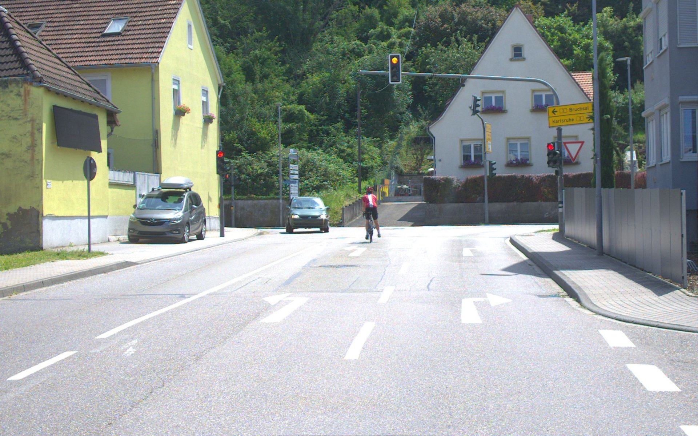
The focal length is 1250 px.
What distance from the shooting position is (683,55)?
28.8m

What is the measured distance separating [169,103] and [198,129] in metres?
3.33

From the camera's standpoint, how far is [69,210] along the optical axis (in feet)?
114

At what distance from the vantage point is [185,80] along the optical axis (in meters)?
46.3

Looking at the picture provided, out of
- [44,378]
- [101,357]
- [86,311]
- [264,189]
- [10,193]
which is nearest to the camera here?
[44,378]

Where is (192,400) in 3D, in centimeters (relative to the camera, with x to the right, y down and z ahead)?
(-116, 139, 934)

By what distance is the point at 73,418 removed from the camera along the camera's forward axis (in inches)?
341

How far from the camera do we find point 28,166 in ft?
111

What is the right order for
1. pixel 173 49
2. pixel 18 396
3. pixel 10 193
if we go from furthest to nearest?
pixel 173 49, pixel 10 193, pixel 18 396

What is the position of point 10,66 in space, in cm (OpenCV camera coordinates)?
(-938, -408, 3474)

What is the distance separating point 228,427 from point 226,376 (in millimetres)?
2276

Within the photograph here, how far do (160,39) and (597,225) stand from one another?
20499 mm

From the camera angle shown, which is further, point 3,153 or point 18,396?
point 3,153

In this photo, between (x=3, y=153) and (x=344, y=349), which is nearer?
(x=344, y=349)

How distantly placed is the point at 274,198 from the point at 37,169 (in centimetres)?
3293

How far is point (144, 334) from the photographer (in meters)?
14.1

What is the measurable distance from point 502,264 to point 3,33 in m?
17.8

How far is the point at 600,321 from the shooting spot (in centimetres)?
1526

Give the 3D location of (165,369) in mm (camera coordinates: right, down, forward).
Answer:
(-1613, 1375, 11066)

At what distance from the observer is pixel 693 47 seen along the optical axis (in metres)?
28.8

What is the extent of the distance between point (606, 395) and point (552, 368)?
1439 mm

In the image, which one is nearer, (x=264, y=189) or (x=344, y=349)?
(x=344, y=349)

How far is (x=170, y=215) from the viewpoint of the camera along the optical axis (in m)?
38.3
